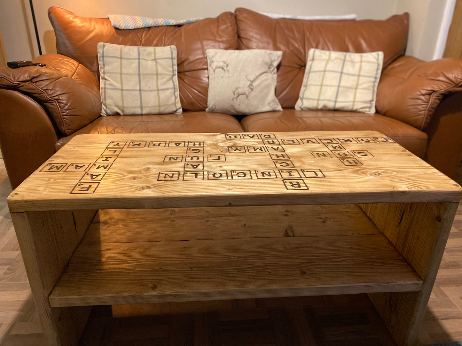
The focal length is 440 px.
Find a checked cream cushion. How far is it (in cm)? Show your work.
Pixel: (340, 80)
Opposite edges: (301, 89), (380, 73)
Apparent span = sqrt((380 - 301)**2 + (89 - 73)**2) = 81 px
Real span ~ 34.7 cm
Distance = focal length * real span / apparent span = 440 * 34.7 / 81 = 188.5 cm
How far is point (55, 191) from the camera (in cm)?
103.5
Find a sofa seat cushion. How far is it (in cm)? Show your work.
Pixel: (160, 124)
Opposite edges: (58, 139), (237, 121)
Apparent span = sqrt((237 - 58)**2 + (139 - 121)**2) = 180 px
Real span ~ 68.6 cm
Distance = focal length * real span / apparent span = 440 * 68.6 / 180 = 167.7 cm
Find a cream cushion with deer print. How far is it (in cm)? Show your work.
Pixel: (242, 80)
Opposite edges: (208, 84), (276, 78)
Apparent span = sqrt((276 - 208)**2 + (84 - 78)**2) = 68 px
Real span ~ 28.6 cm
Distance = focal length * real span / apparent span = 440 * 28.6 / 68 = 185.1 cm
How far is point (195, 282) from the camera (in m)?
1.114
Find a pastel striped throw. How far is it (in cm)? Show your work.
Pixel: (144, 21)
Opposite edges: (109, 19), (201, 18)
Apparent span = sqrt((201 - 109)**2 + (19 - 18)**2) = 92 px
Real span ~ 40.5 cm
Distance = focal length * real span / apparent span = 440 * 40.5 / 92 = 193.7 cm
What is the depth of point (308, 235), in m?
1.260
